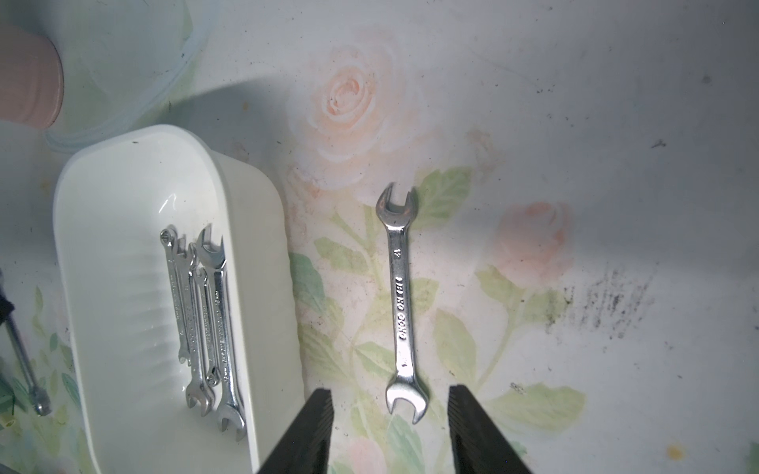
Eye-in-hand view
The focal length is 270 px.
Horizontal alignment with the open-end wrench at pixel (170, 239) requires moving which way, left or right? left
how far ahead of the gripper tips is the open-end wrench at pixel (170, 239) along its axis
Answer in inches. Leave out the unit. 6.3
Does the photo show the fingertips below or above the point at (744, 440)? above
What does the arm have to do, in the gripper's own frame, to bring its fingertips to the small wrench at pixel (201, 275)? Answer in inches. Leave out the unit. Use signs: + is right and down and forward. (-6.5, 1.7, 5.5)
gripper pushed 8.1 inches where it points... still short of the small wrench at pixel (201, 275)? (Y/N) N
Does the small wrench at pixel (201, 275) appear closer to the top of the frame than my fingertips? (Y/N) Y
